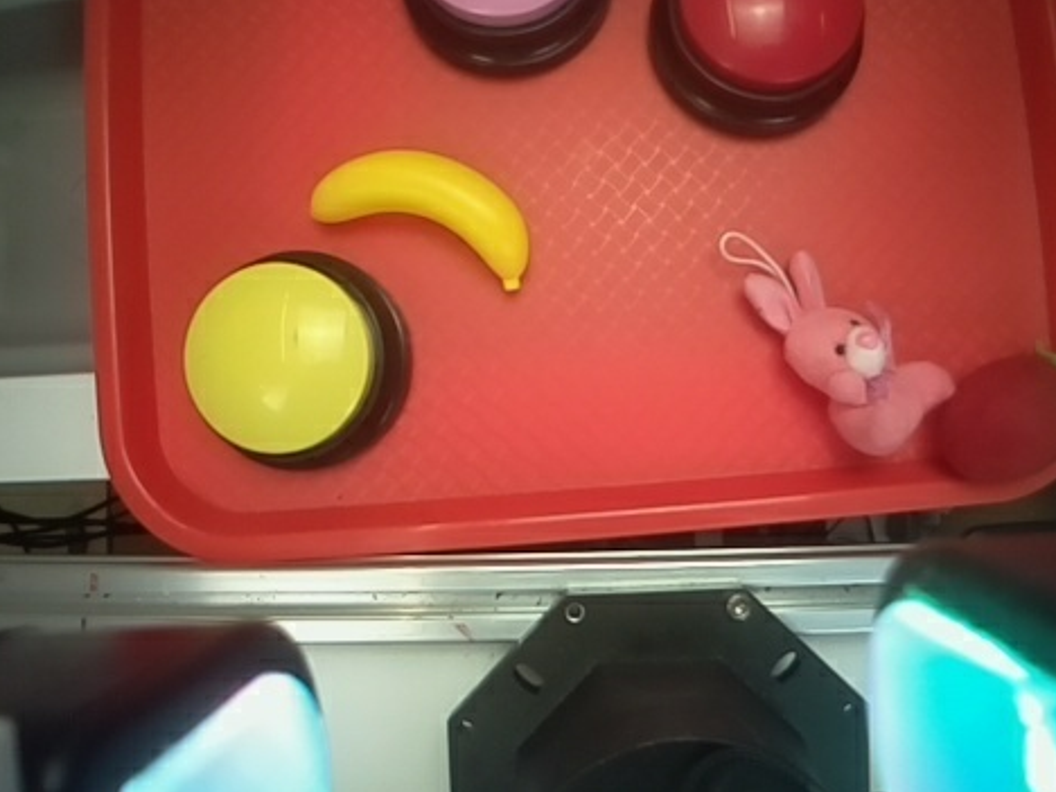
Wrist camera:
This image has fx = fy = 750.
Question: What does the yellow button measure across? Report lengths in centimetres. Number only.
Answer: 6.8

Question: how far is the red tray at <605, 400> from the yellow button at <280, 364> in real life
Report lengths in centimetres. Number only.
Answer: 12.1

